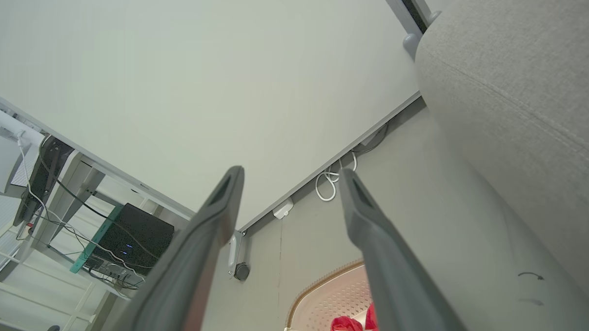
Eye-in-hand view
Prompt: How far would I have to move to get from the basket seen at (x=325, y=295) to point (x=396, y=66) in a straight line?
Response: 0.625 m

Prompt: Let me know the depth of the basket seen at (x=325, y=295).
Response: 0.496 m

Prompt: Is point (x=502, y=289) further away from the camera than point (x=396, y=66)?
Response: No

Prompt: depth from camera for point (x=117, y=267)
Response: 1.629 m

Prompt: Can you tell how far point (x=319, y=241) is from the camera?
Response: 0.772 m

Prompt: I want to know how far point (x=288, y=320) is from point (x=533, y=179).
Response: 0.465 m

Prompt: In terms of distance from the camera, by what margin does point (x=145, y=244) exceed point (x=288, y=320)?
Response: 1.421 m

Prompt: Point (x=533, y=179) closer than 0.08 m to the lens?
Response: No

